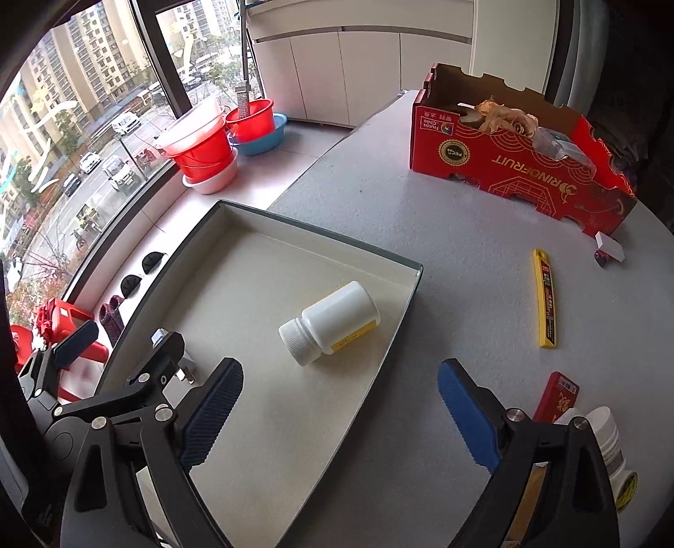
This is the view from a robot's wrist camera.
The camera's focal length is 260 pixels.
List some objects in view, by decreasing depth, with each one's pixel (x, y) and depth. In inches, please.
1. blue plastic basin: [265, 143], 47.8 in
2. red bucket: [260, 123], 43.8 in
3. red bucket: [197, 172], 40.3 in
4. clear plastic container: [205, 119], 32.8 in
5. sunglasses: [129, 283], 26.4 in
6. shallow gray tray: [242, 272], 8.9 in
7. white pill bottle: [327, 326], 6.2 in

